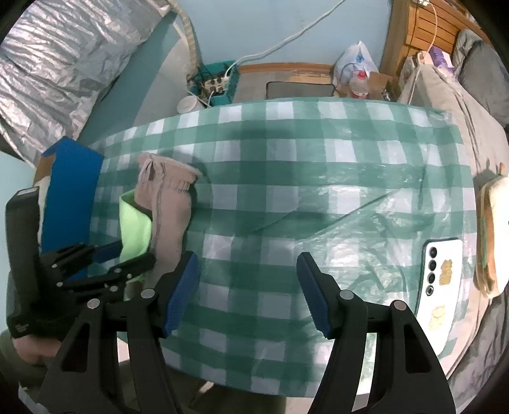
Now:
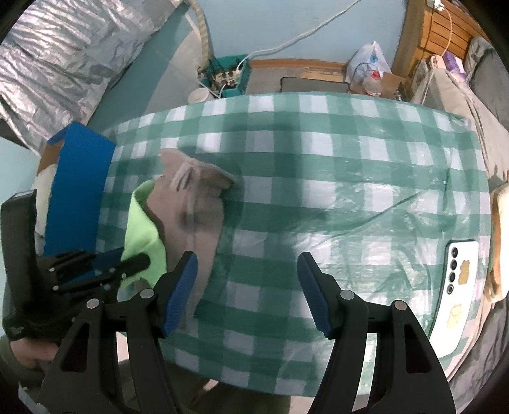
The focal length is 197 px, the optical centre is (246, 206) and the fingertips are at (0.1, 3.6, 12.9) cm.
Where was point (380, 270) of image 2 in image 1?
[347, 272]
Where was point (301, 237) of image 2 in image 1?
[265, 240]
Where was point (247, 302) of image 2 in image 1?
[220, 302]
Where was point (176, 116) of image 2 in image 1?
[155, 129]
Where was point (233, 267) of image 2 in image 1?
[210, 269]
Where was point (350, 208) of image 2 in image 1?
[313, 211]
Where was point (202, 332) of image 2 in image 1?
[183, 332]
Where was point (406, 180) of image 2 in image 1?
[375, 180]
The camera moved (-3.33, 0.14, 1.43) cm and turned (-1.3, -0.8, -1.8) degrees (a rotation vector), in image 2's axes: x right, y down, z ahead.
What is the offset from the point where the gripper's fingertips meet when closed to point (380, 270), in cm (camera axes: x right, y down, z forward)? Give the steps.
In image 1: (347, 272)
Lens distortion: too large to triangulate
Depth: about 15.9 cm
Right of the camera: about 13.7 cm
Down from the camera: about 6.6 cm
Offset = (right, down, depth) - fingertips = (13.7, 6.6, 15.9) - (0.1, 3.6, 12.9) = (13.6, 3.0, 3.0) cm
Would closing now pinch that exact spot? no
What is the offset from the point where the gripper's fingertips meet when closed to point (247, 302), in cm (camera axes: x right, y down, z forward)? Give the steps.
In image 1: (220, 302)
Lens distortion: too large to triangulate
Depth: about 19.2 cm
Right of the camera: about 0.1 cm
Down from the camera: about 10.3 cm
Offset = (right, down, depth) - fingertips = (0.1, 10.3, 19.2) - (0.1, 3.6, 12.9) = (0.0, 6.7, 6.3) cm
Would closing now pinch that exact spot? no
